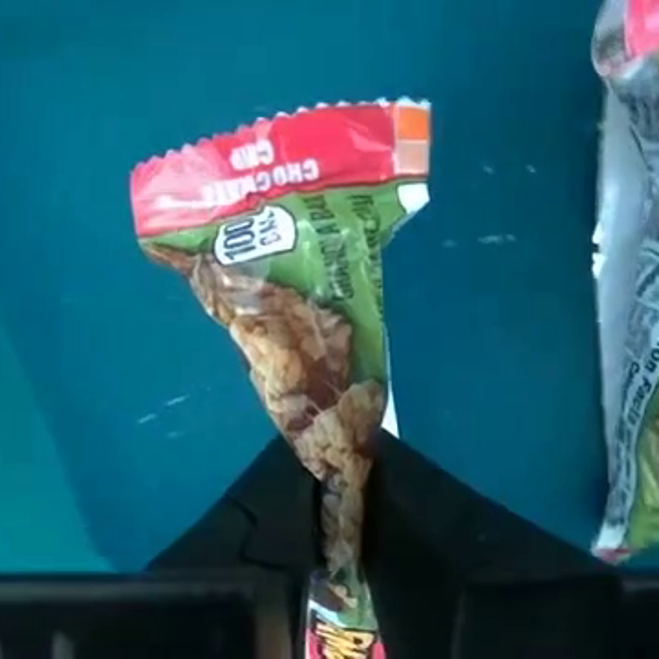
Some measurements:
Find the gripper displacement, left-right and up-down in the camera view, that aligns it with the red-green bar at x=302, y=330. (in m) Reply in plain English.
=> Needs 0.006 meters to the left and 0.028 meters up to point at the red-green bar at x=302, y=330.
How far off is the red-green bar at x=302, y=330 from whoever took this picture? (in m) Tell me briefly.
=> Close to 0.082 meters.
